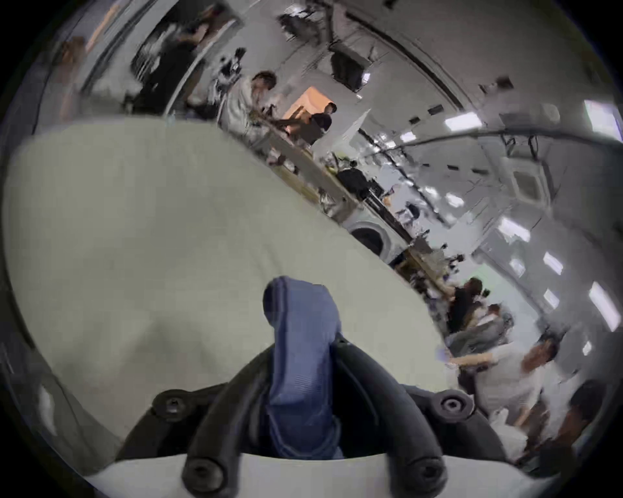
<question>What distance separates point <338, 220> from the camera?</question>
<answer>58.4 in.</answer>
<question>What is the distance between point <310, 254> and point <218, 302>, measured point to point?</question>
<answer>14.6 in.</answer>
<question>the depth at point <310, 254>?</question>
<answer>23.3 in.</answer>
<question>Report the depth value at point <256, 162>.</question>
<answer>32.7 in.</answer>
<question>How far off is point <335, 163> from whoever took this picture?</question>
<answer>54.7 in.</answer>
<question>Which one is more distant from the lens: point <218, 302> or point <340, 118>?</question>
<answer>Point <340, 118>.</answer>
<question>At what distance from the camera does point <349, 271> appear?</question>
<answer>30.1 in.</answer>
